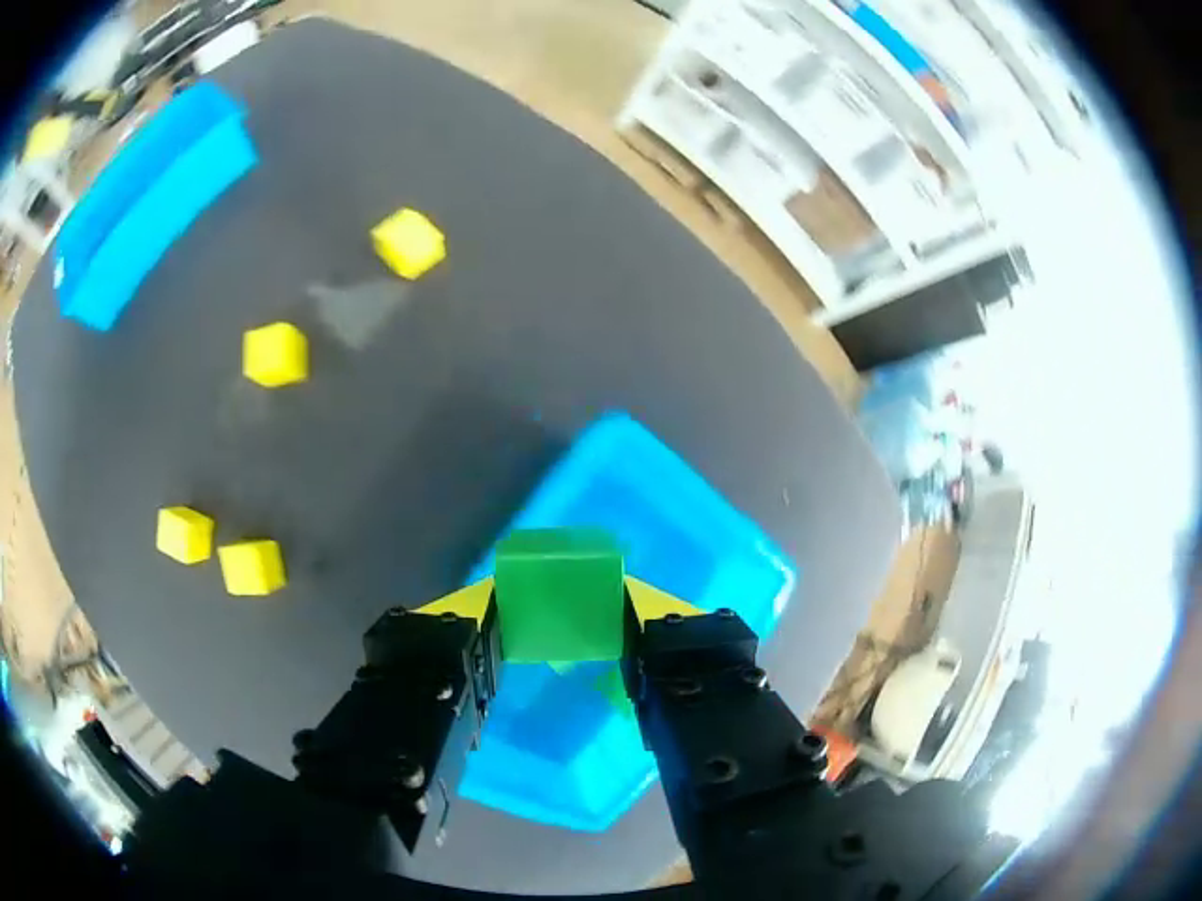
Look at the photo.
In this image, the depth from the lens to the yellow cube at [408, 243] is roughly 22 cm.
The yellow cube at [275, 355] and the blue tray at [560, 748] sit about 33 cm from each other.
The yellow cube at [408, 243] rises 3 cm from the table.
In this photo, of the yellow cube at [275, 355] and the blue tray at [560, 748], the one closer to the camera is the yellow cube.
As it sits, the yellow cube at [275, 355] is 3 cm tall.
